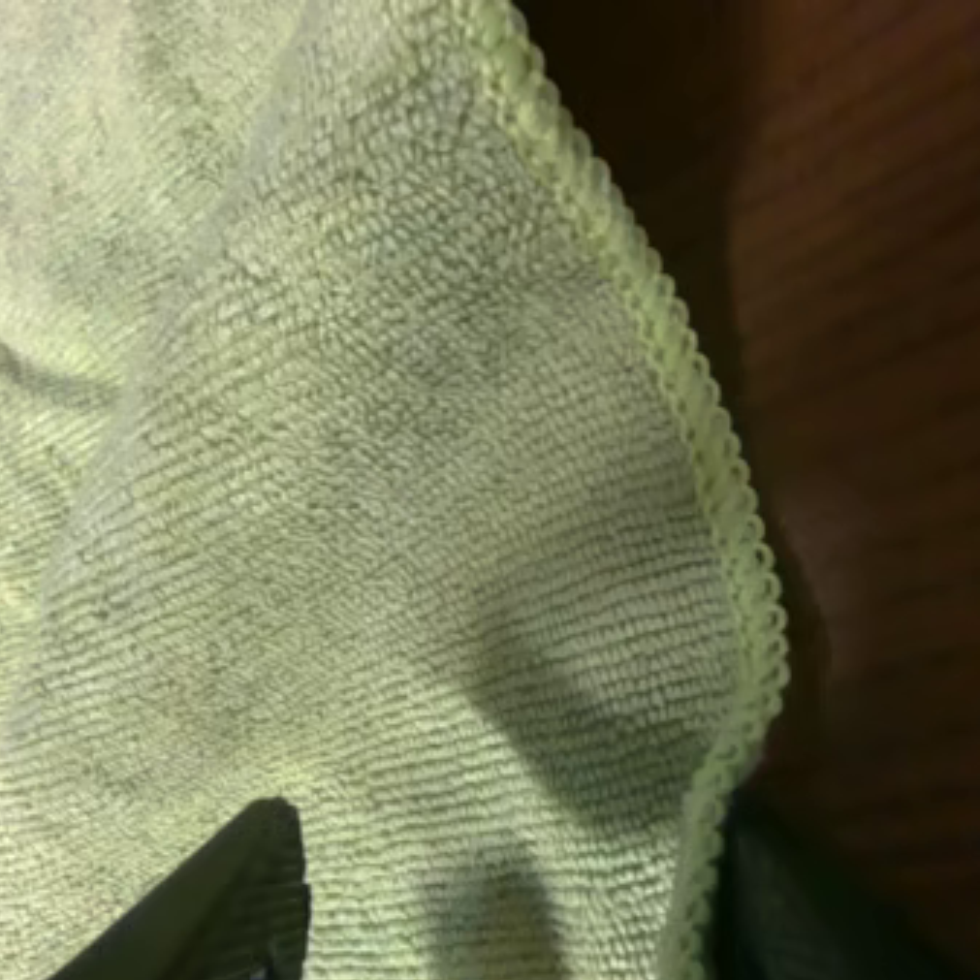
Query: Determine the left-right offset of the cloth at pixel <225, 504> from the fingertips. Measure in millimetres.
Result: 35 millimeters left
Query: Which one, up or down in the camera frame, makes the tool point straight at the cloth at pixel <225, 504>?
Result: up
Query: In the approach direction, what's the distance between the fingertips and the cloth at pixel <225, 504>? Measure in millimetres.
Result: 39 millimeters
